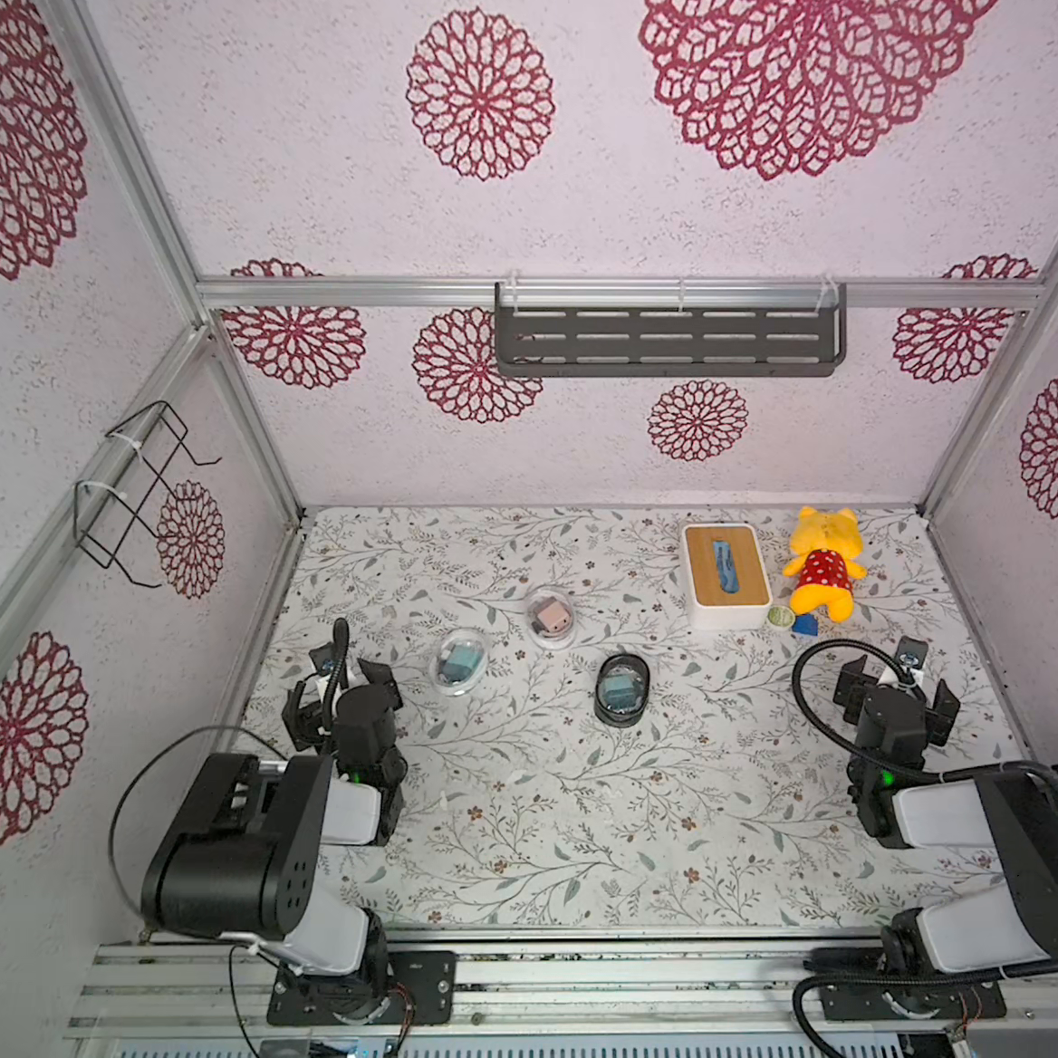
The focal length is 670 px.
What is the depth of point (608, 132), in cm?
81.0
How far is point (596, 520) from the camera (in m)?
1.226
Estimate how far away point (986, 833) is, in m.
0.512
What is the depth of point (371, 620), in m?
1.084
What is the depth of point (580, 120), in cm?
79.9
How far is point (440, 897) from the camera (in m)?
0.819
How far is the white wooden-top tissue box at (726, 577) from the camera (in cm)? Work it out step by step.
Real size ≈ 13.9 cm
Endpoints: (682, 577), (769, 577)
Size in the image = 769 − 682 = 87 px
Distance = focal length × real size ÷ size in the image = 670 × 13.9 ÷ 87 = 107.0 cm
